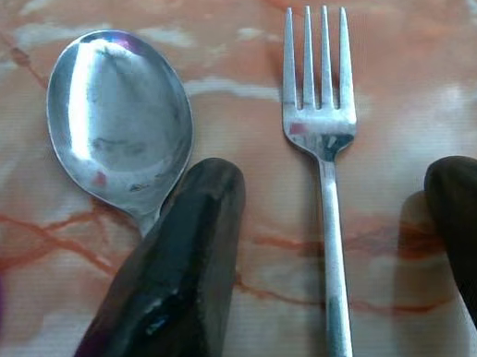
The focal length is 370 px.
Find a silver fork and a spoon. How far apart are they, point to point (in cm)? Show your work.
Silver fork: at (323, 129), depth: about 11.5 cm
Spoon: at (119, 118), depth: about 11.4 cm
Gap in the image plane: about 6.2 cm
Depth gap = 11.5 - 11.4 = 0.1 cm
Distance = sqrt(gap in the image plane^2 + depth gap^2) = sqrt(6.2^2 + 0.1^2) = 6.2 cm
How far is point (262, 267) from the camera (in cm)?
9.6
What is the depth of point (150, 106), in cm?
11.6
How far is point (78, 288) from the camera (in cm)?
9.5
